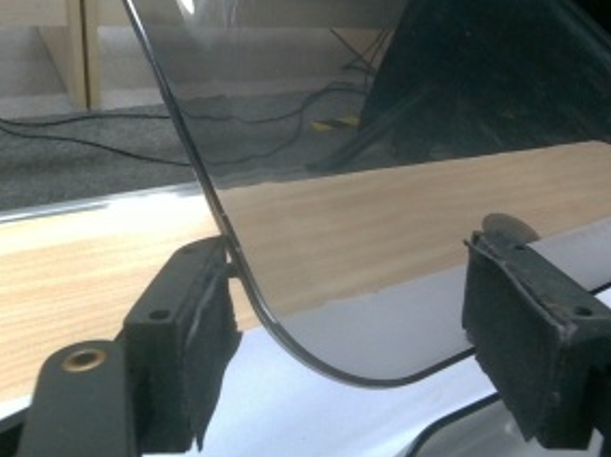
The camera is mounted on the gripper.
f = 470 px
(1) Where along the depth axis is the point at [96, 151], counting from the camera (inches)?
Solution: 47.5 in
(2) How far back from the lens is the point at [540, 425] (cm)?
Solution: 7.1 cm
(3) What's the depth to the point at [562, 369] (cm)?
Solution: 6.9 cm
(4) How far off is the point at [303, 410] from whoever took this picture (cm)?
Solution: 17.8 cm
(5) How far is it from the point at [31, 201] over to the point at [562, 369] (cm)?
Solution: 117.6 cm
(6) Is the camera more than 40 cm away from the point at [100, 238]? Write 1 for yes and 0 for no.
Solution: 0
